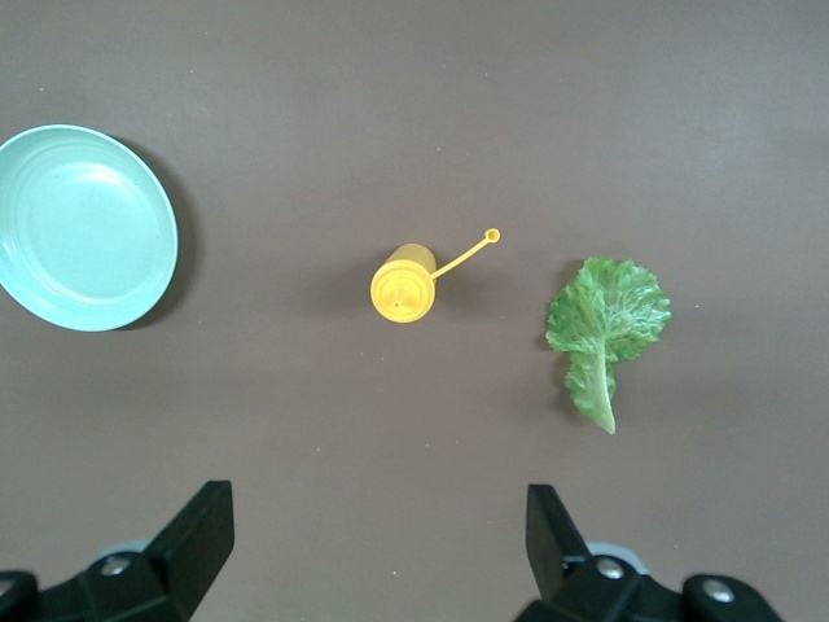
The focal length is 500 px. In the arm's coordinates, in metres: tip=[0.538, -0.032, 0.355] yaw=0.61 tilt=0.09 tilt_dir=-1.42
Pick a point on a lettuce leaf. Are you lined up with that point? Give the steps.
Lettuce leaf: at (612, 311)
Spot straight below the gripper: (418, 302)
Gap right in the picture ≈ 0.191 m
Gap up in the picture ≈ -0.006 m
Picture right, in the arm's axes = (cos(yaw), sin(yaw)) = (cos(0.61), sin(0.61)) = (0.820, 0.573)
Picture up, in the arm's axes = (-sin(yaw), cos(yaw)) = (-0.573, 0.820)
Move = gap right * picture right + gap up * picture up = 0.191 * (0.820, 0.573) + (-0.006) * (-0.573, 0.820) = (0.160, 0.105) m
Target = tip + move = (0.538, -0.032) + (0.160, 0.105) = (0.698, 0.073) m
Distance to move = sqrt(0.160^2 + 0.105^2) = 0.191 m
Lined up (within 0.02 m)? 0.191 >= 0.02, so no
